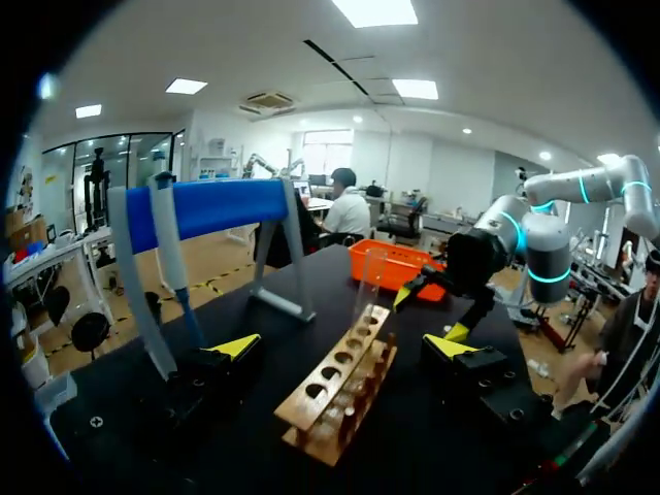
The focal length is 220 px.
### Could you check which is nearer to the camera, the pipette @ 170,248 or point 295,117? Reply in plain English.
Looking at the pipette @ 170,248 and point 295,117, the camera sits closer to the pipette @ 170,248.

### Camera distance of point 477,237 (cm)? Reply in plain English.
The camera is separated from point 477,237 by 28.0 cm.

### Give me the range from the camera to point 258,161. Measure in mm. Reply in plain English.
The z-distance from the camera to point 258,161 is 2448 mm.

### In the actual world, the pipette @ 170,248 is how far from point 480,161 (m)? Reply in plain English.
As the crow flies, the pipette @ 170,248 to point 480,161 is 5.657 m.

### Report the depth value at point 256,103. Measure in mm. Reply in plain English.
In this image, the depth of point 256,103 is roughly 3305 mm.

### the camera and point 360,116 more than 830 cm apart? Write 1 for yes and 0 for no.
0

